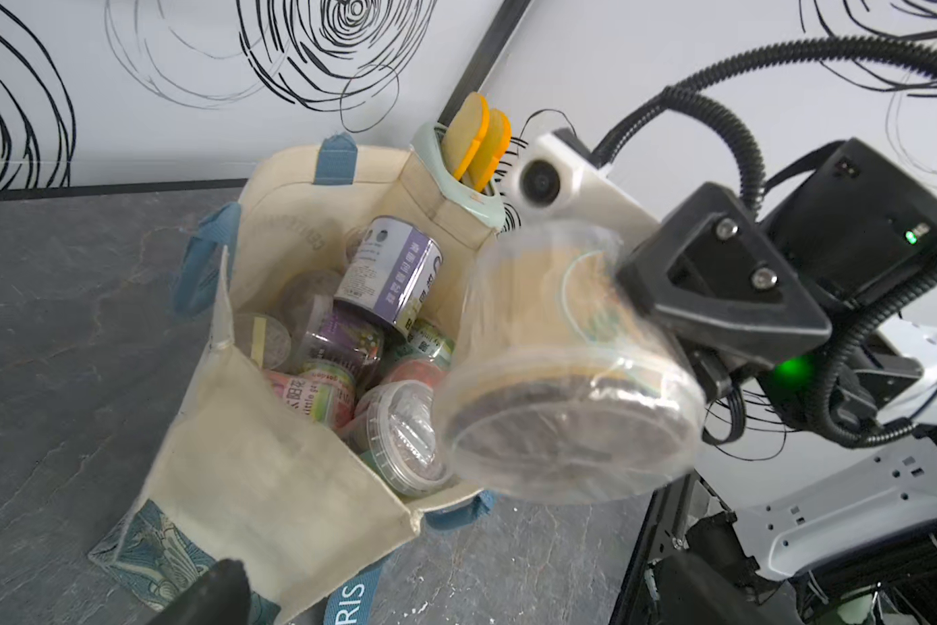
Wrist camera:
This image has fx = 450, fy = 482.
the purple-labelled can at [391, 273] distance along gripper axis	29.5cm
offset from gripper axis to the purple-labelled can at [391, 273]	5.1cm left; 5.1cm down
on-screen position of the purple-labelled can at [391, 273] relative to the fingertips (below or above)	above
